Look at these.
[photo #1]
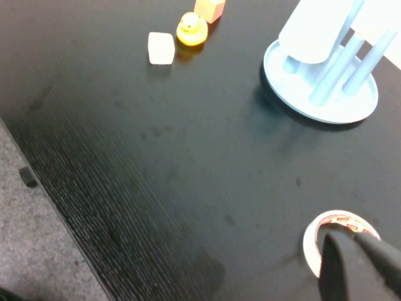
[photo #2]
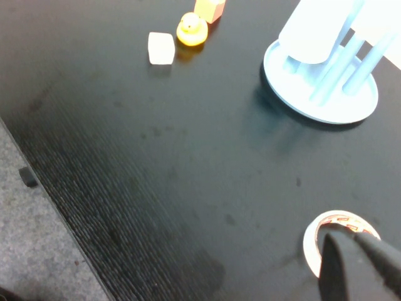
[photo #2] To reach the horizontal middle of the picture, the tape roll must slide left.
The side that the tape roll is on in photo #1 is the right.
